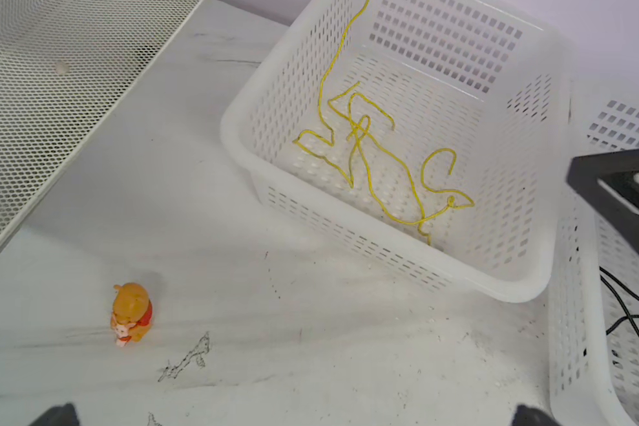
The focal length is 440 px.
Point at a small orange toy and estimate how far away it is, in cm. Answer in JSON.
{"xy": [131, 309], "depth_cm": 31.1}
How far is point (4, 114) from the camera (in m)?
0.272
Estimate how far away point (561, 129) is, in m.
0.393
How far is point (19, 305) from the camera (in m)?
0.337
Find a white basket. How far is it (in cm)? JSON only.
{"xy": [454, 61], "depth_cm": 54.1}
